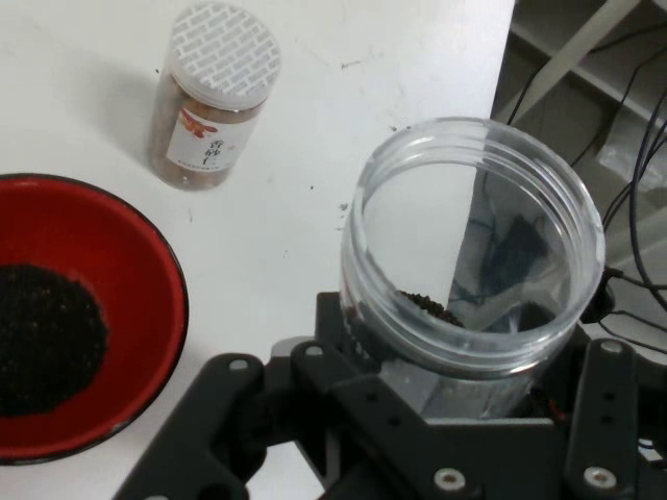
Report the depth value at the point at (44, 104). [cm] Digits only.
43.7

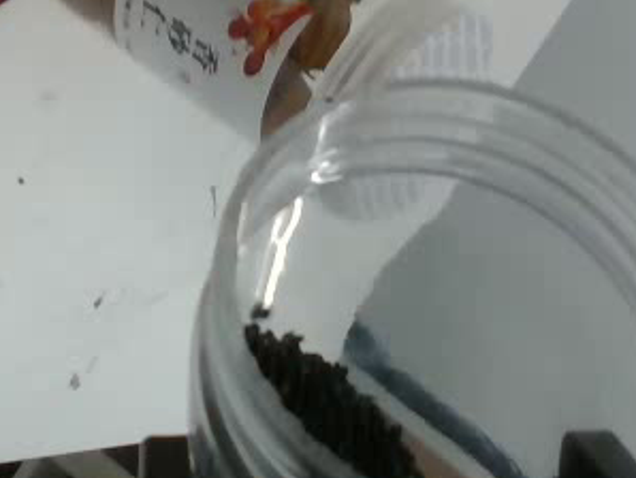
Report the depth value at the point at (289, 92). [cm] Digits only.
35.2

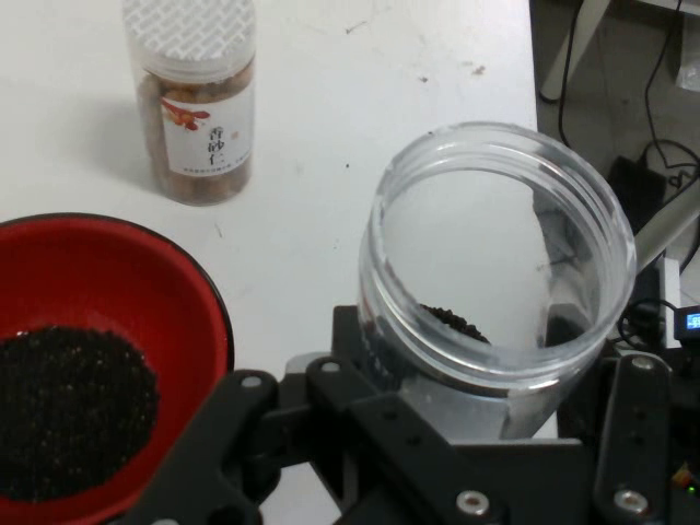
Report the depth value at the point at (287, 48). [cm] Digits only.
49.5

